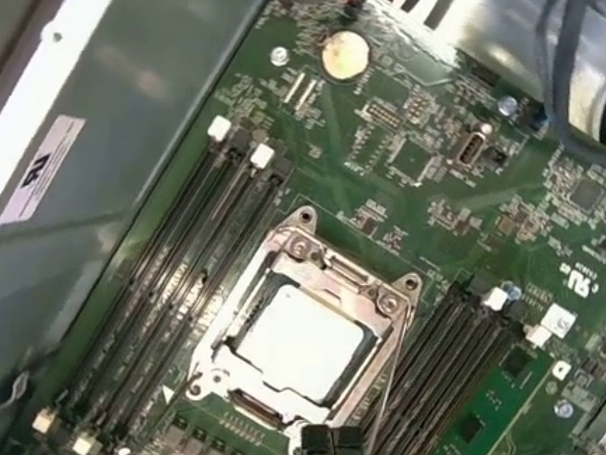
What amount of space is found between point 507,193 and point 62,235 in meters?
0.182

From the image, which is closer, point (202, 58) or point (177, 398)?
point (202, 58)

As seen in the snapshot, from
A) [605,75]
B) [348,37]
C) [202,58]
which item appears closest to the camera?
[202,58]

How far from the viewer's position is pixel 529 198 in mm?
247

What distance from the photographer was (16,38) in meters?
0.093

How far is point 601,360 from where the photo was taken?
0.832 feet

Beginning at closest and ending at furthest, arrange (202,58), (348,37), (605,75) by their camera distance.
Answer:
(202,58), (348,37), (605,75)

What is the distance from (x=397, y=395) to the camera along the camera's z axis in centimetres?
25.2

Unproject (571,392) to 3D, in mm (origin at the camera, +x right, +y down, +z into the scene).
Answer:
(124, 76, 255)

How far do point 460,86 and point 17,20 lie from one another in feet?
0.626

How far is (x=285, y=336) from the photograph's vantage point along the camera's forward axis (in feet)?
0.792

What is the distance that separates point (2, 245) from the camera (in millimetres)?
138

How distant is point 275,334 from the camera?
0.242m

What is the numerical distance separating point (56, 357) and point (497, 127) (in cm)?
22.2

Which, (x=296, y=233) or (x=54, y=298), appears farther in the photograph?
(x=296, y=233)

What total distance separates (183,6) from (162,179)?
98 millimetres

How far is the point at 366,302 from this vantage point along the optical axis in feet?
0.795

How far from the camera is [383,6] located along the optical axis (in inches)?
9.39

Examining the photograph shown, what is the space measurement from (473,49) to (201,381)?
19.4cm

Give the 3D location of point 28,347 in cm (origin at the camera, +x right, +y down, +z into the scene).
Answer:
(-11.5, 5.0, 23.0)

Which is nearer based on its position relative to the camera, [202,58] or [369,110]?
[202,58]

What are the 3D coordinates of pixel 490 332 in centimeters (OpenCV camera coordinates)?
(8.3, 4.7, 24.7)

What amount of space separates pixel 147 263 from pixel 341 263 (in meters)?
0.085
